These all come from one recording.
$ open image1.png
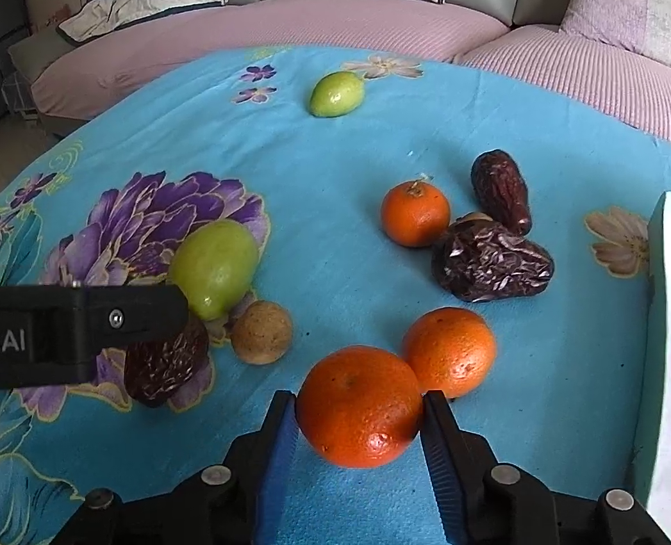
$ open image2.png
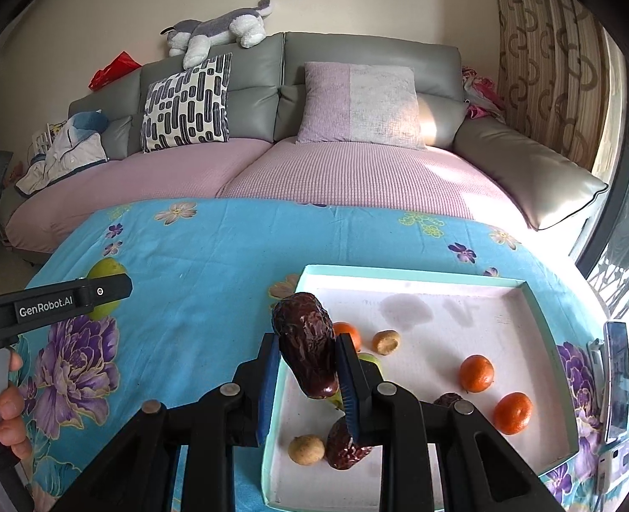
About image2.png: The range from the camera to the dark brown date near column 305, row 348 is 0.11 m.
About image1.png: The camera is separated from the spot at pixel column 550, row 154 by 0.25 m.
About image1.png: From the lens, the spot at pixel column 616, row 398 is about 0.13 m away.
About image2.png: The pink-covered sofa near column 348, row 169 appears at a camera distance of 0.56 m.
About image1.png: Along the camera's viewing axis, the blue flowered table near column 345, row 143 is 0.28 m out.
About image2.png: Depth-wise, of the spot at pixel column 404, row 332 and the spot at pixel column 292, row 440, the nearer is the spot at pixel column 292, row 440.
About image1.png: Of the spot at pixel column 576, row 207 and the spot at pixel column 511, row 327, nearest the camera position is the spot at pixel column 511, row 327.
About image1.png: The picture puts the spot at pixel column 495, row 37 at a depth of 0.68 m.
